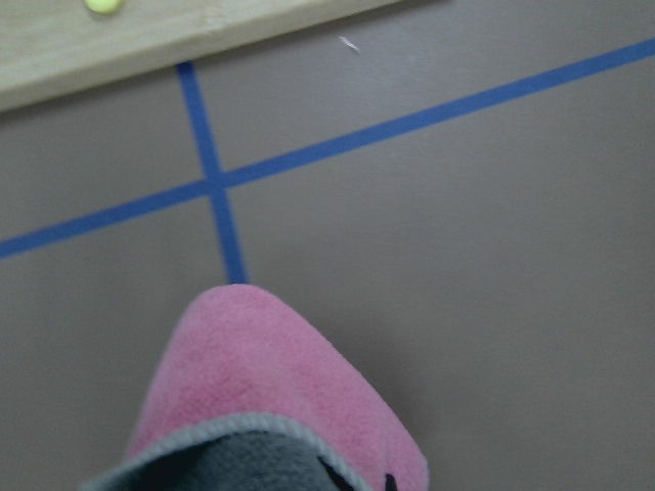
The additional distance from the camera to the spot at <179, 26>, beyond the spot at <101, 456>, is 0.037 m.
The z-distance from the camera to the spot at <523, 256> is 0.236 m.
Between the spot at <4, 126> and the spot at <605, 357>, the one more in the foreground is the spot at <605, 357>.
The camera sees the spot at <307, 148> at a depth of 0.254 m.
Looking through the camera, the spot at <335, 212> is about 0.245 m away.
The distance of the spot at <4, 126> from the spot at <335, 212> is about 0.194 m.
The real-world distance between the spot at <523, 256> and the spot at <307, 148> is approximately 0.124 m.
